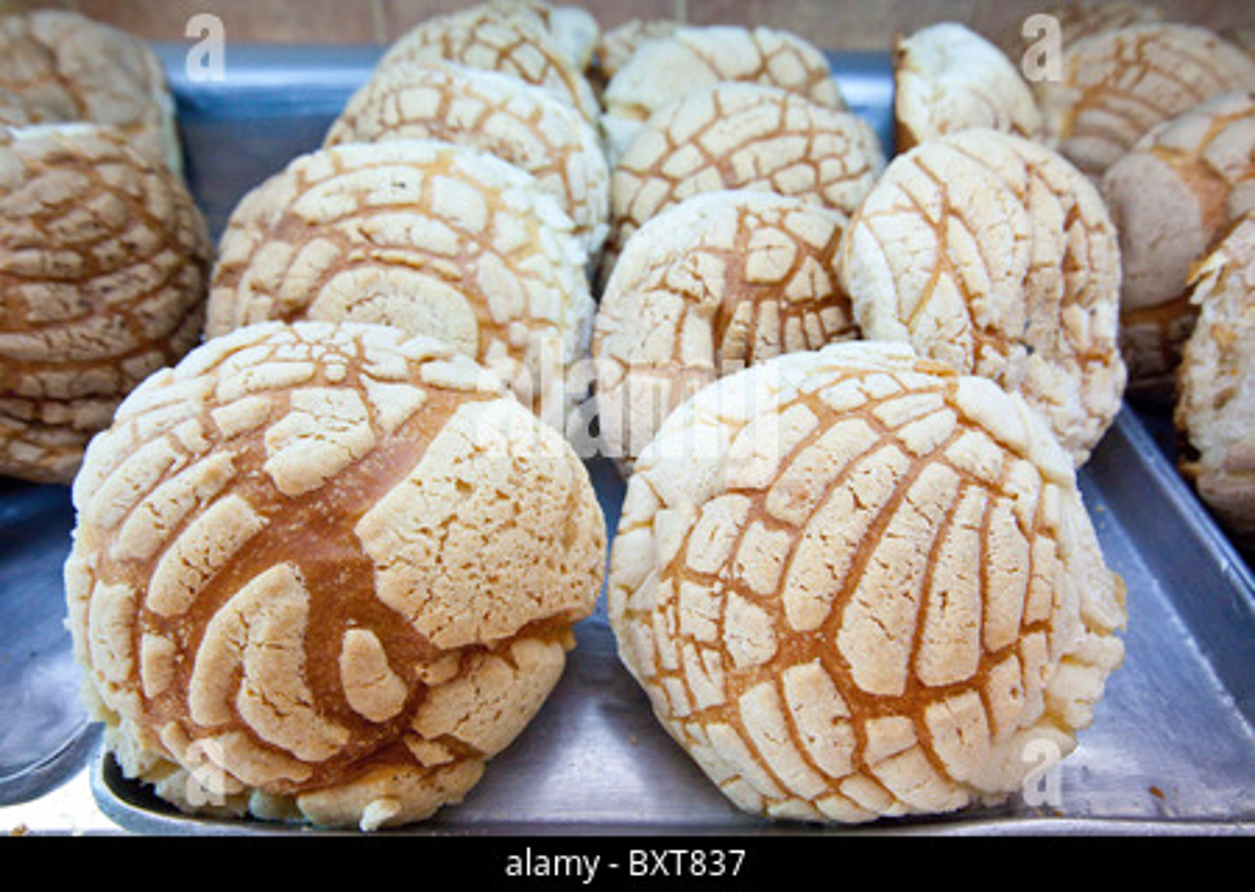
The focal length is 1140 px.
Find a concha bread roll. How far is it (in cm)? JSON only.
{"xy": [327, 575], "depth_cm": 24.8}
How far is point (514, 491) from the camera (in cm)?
26.9
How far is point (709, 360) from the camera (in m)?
0.331
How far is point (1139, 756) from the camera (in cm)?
30.6
